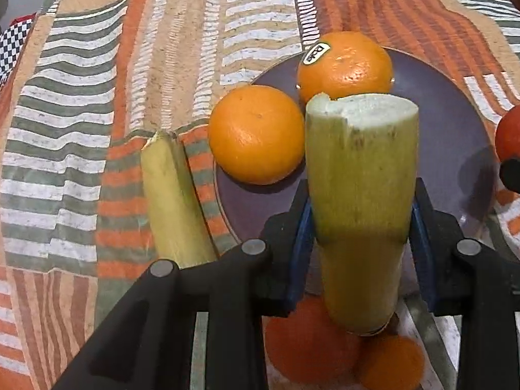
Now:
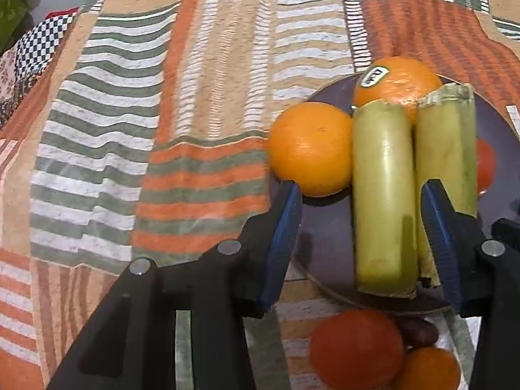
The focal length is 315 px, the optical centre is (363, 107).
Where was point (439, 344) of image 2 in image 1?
[400, 331]
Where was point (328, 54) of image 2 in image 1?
[276, 35]
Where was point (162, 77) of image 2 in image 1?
[115, 72]
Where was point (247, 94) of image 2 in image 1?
[196, 82]
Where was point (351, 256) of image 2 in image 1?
hidden
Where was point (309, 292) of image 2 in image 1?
hidden
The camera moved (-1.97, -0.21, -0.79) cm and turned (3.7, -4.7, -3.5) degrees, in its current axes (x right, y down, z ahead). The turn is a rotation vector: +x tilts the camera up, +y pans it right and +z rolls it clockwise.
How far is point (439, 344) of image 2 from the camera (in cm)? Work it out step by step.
Same point in image 1: (400, 331)
Lens distortion: too large to triangulate
Depth by eye ≈ 14.7 cm
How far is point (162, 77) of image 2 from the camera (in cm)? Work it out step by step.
Same point in image 1: (115, 72)
Lens distortion: too large to triangulate
Depth by eye ≈ 25.5 cm
